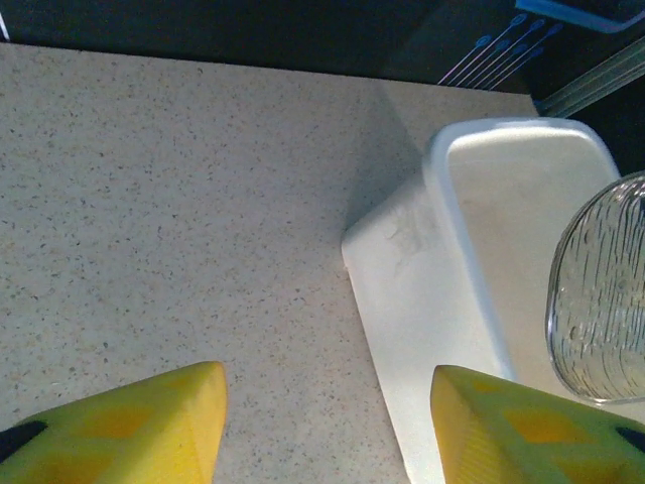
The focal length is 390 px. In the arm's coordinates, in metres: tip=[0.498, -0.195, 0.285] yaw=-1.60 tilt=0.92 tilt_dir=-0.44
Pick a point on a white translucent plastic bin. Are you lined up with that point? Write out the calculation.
White translucent plastic bin: pixel (448, 261)
Where the gripper would land if it went straight down: (178, 382)
Offset right in the image ≈ 0.148 m
Offset up in the image ≈ 0.080 m
Image right, in the arm's axes = (cos(yaw), sin(yaw)) = (cos(-1.60), sin(-1.60)) = (-0.029, -1.000)
Image up, in the arm's axes = (-sin(yaw), cos(yaw)) = (1.000, -0.029)
Move = offset right · image right + offset up · image up = 0.148 · (-0.029, -1.000) + 0.080 · (1.000, -0.029) = (0.076, -0.150) m
Target = tip + move = (0.498, -0.195) + (0.076, -0.150) = (0.574, -0.345) m
Distance to move = √(0.076² + (-0.150)²) = 0.168 m
Lined up (within 0.02 m)? 0.168 ≥ 0.02, so no
